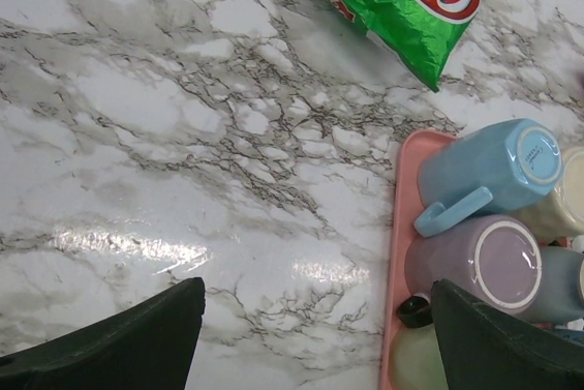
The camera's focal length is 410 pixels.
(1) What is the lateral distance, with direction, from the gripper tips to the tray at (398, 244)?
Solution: Right: 68 mm
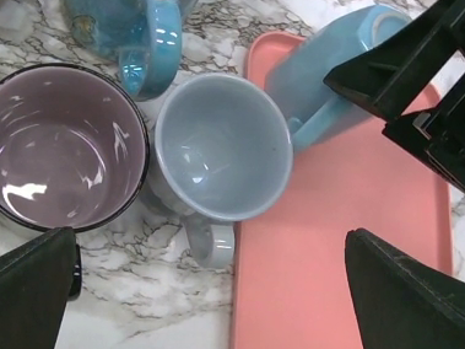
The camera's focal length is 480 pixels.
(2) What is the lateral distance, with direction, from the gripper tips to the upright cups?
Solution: Left: 109 mm
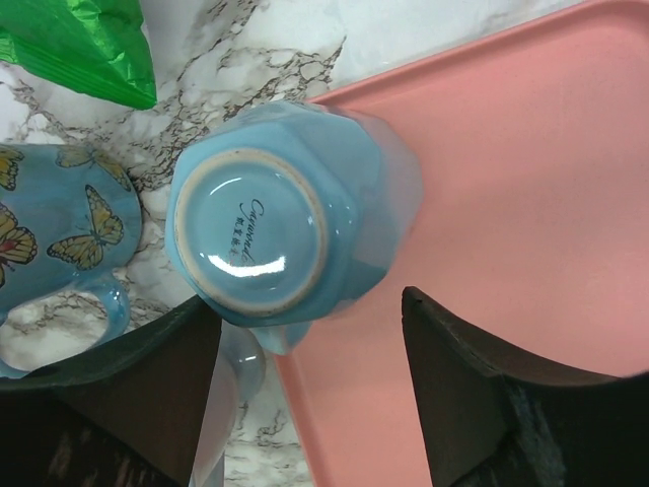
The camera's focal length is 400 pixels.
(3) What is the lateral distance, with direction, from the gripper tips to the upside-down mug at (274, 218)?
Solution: Left: 8 mm
